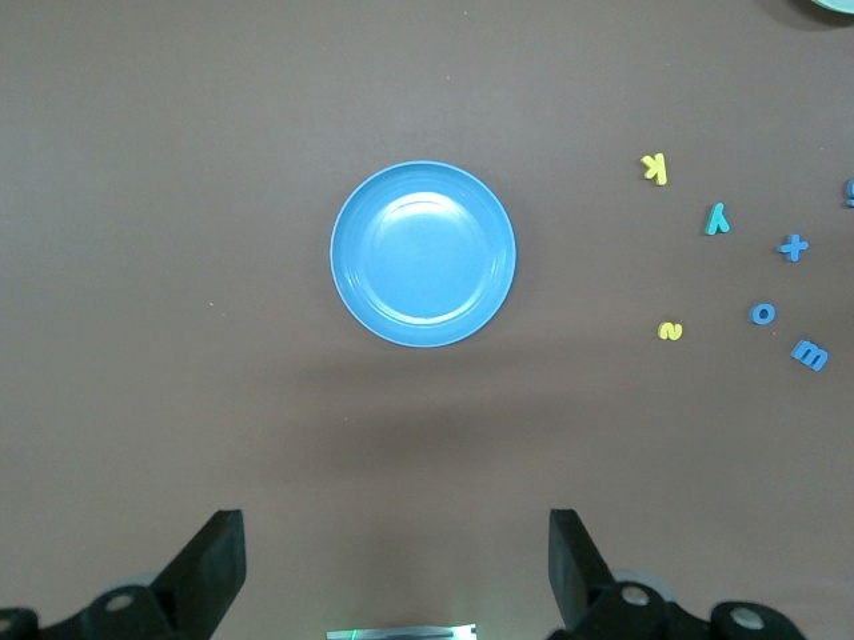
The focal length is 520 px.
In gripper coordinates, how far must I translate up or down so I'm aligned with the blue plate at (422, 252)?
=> 10.6 cm up
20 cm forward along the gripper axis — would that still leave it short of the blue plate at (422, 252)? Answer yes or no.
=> yes
